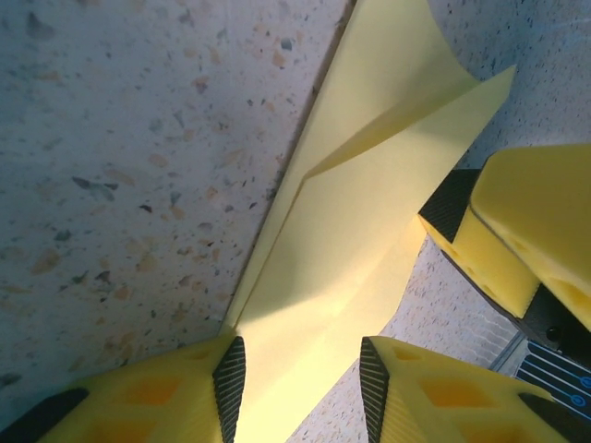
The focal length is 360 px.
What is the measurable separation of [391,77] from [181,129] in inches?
2.47

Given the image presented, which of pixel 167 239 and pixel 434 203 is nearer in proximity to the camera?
pixel 167 239

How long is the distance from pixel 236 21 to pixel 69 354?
6.7 centimetres

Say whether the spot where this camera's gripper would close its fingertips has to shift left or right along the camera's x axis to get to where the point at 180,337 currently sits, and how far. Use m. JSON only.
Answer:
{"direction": "left", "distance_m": 0.027}

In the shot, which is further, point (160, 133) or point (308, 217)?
point (308, 217)

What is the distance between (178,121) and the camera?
2.47 inches

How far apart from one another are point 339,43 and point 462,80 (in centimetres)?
6.8

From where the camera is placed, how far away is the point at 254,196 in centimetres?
8.1

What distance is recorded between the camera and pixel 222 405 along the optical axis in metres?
0.074

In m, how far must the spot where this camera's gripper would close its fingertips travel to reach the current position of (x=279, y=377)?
0.025

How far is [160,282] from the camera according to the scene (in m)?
0.071

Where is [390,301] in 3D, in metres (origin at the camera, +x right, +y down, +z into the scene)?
(0.039, 0.033, 0.150)

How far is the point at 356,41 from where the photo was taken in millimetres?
84

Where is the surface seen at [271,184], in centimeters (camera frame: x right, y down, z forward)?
(-0.6, -0.8, 8.3)

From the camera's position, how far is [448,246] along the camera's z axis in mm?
138

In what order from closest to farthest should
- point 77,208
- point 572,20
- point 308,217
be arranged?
point 77,208 < point 308,217 < point 572,20

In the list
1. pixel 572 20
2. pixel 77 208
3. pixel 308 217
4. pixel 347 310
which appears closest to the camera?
pixel 77 208

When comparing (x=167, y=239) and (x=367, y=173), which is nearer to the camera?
(x=167, y=239)

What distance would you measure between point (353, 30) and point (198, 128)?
4.5 centimetres

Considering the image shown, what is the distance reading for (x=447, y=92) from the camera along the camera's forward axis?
0.122 m

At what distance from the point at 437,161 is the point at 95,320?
0.115 metres

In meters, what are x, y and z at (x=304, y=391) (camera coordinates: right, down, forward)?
(0.003, 0.060, 0.126)

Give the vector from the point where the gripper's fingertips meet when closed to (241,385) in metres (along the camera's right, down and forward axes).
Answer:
(-0.016, 0.010, 0.004)

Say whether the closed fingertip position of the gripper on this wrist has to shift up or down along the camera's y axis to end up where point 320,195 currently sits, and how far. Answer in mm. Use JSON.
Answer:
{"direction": "up", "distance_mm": 41}

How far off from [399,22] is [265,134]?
5.0 centimetres

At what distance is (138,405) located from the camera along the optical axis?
61 millimetres

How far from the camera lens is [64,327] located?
0.201ft
